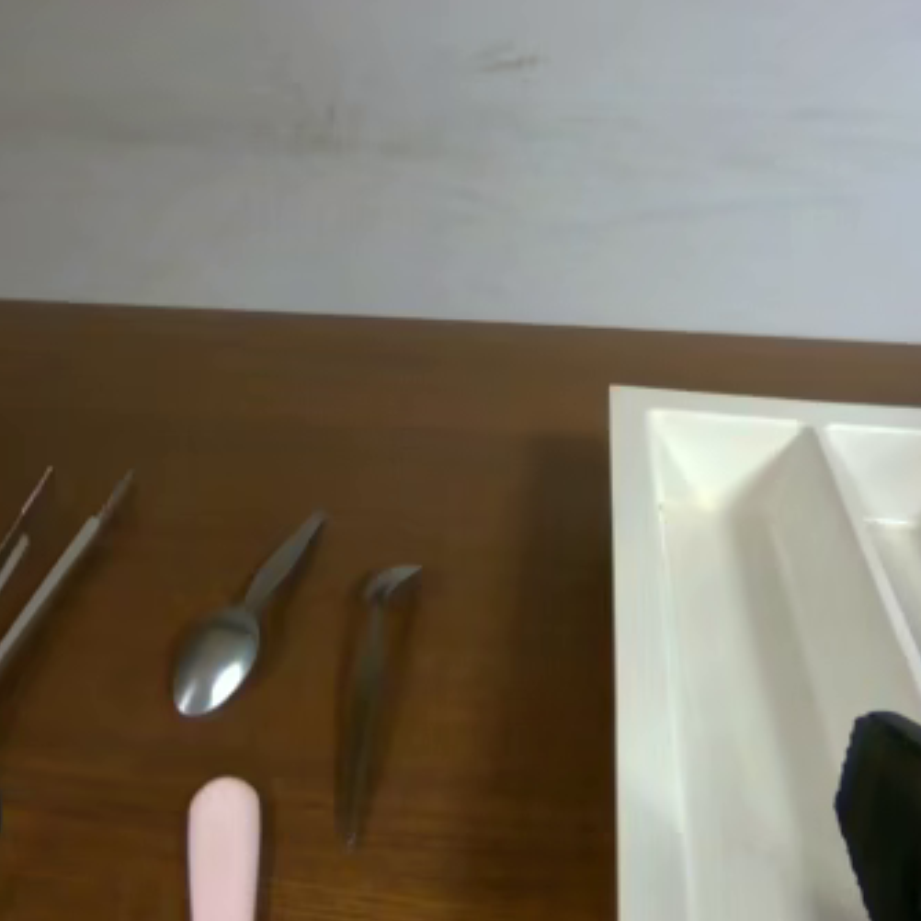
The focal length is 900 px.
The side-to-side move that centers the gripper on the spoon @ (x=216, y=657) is 7.8 centimetres left.
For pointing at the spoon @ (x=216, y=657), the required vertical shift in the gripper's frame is down.
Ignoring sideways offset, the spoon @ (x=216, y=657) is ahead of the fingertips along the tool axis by 19.6 centimetres.
